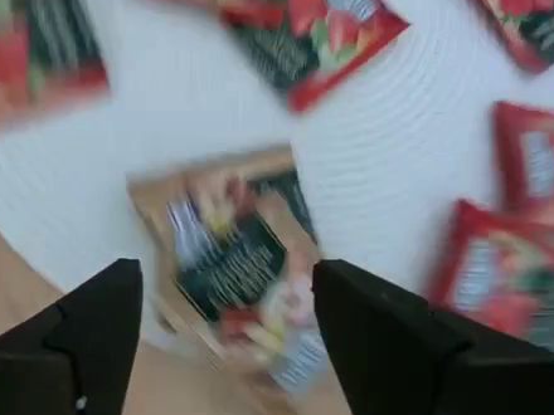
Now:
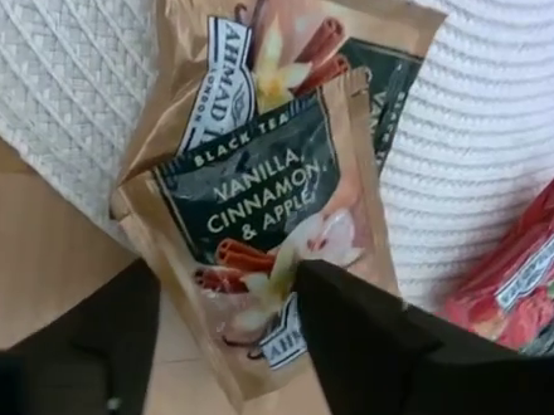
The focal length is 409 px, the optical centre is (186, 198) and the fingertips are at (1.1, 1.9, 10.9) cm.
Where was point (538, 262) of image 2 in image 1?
[475, 269]
